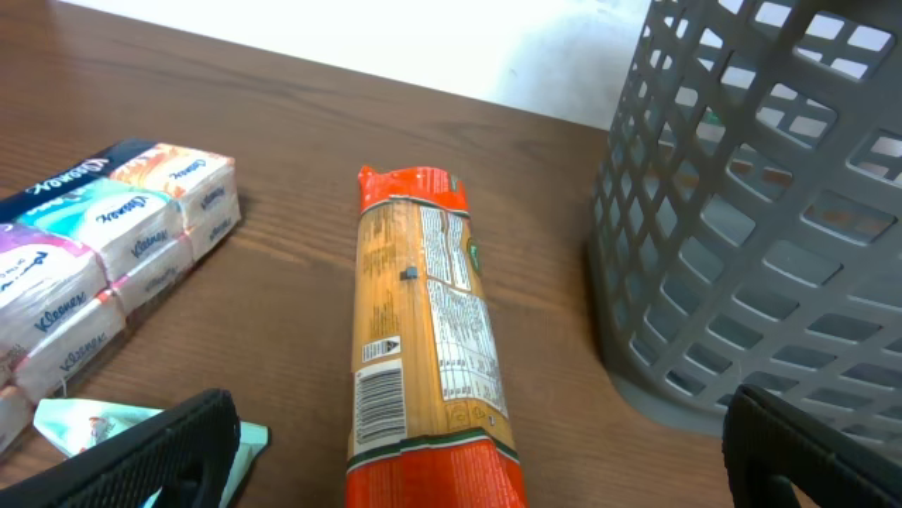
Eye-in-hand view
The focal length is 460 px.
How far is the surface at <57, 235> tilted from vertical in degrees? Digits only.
86
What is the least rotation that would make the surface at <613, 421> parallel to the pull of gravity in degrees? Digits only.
90
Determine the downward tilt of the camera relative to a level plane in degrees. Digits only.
41
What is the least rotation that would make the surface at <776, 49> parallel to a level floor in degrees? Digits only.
86
